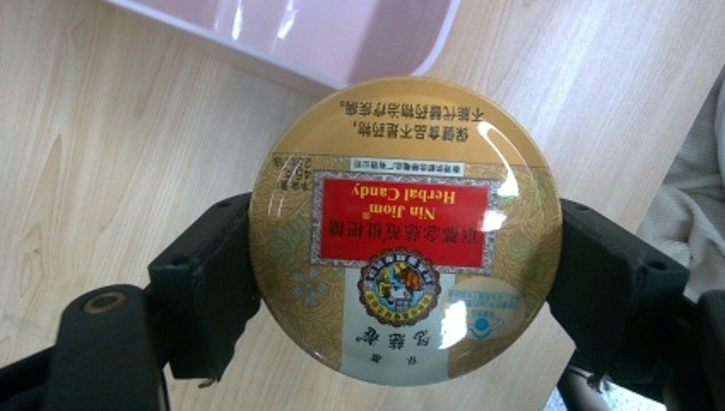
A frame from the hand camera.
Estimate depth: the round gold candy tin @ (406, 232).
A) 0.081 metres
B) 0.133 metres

A

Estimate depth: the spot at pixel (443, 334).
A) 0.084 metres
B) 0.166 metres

A

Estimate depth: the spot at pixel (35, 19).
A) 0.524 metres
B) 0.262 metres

B

